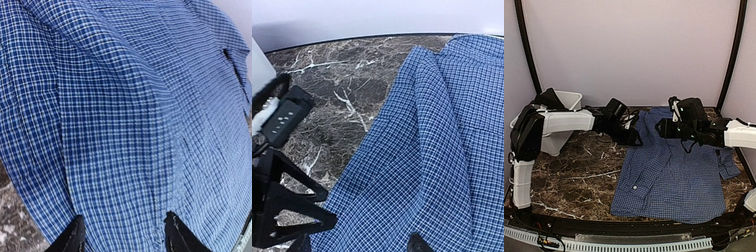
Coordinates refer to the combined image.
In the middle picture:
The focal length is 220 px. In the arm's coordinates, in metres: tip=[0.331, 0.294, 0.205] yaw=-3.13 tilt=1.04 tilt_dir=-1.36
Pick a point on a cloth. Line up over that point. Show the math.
Cloth: pixel (466, 157)
Going straight down, the gripper lands at: (408, 248)
Error right in the picture ~ 0.093 m
Error up in the picture ~ 0.112 m
Picture right, in the arm's axes = (cos(yaw), sin(yaw)) = (cos(-3.13), sin(-3.13)) = (-1.000, -0.012)
Picture up, in the arm's axes = (-sin(yaw), cos(yaw)) = (0.012, -1.000)
Move = error right * picture right + error up * picture up = 0.093 * (-1.000, -0.012) + 0.112 * (0.012, -1.000) = (-0.092, -0.113) m
New position = tip + move = (0.331, 0.294) + (-0.092, -0.113) = (0.239, 0.181) m
Length of the move = sqrt((-0.092)**2 + (-0.113)**2) = 0.146 m
Lined up before moving (within 0.02 m)? 0.146 >= 0.02, so no
